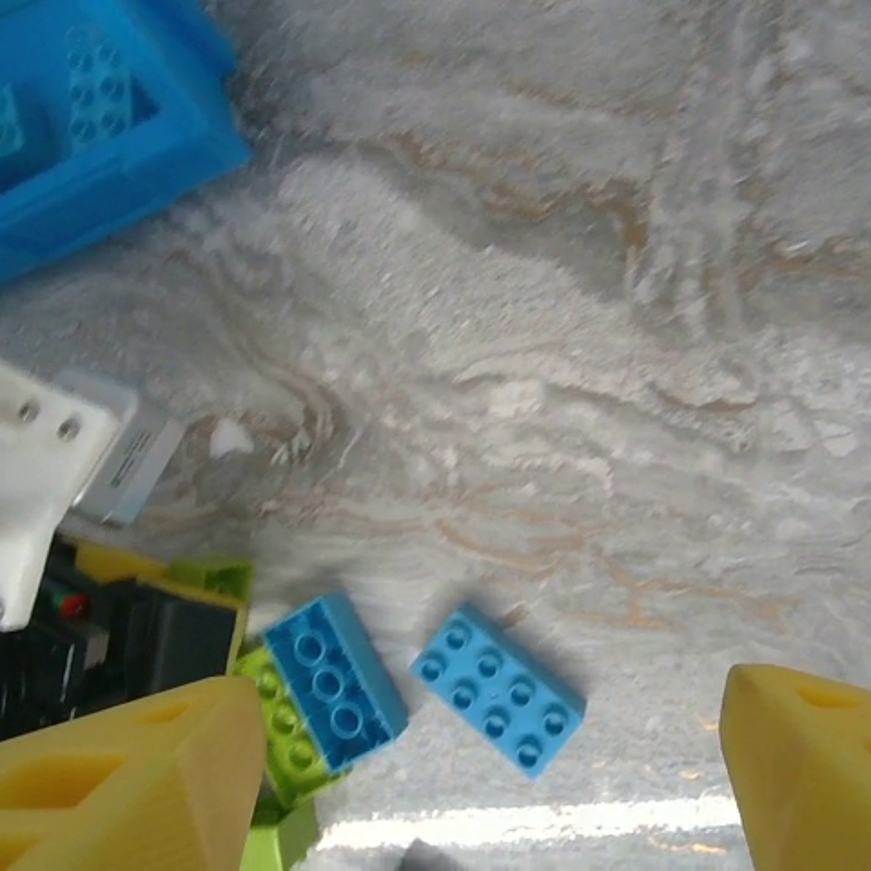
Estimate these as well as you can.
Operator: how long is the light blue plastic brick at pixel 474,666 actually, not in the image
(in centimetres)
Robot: ~6.2 cm.
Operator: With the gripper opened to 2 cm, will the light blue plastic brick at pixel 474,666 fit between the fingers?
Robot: No.
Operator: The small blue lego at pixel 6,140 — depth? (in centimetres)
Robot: ~32.8 cm.
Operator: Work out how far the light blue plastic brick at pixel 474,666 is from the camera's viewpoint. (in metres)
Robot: ~0.273 m.
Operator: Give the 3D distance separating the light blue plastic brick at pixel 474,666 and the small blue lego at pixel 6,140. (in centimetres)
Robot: ~32.1 cm.
